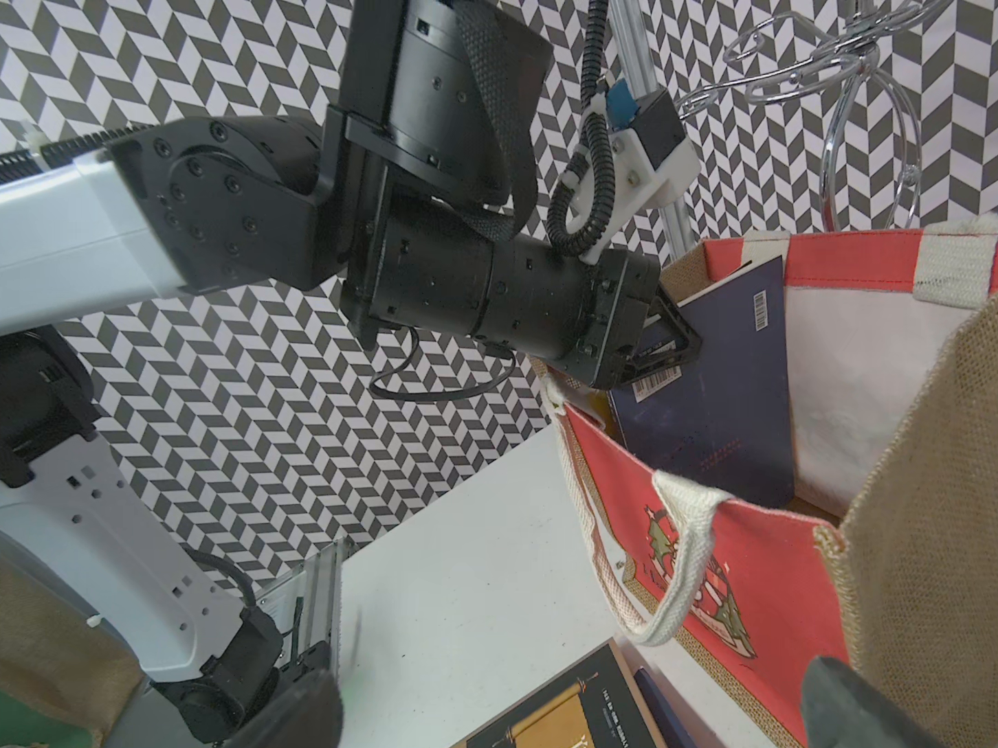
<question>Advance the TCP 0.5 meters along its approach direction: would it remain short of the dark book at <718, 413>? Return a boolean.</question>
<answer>false</answer>
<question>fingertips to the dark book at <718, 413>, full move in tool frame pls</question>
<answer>13 centimeters right, then 6 centimeters down, then 25 centimeters forward</answer>
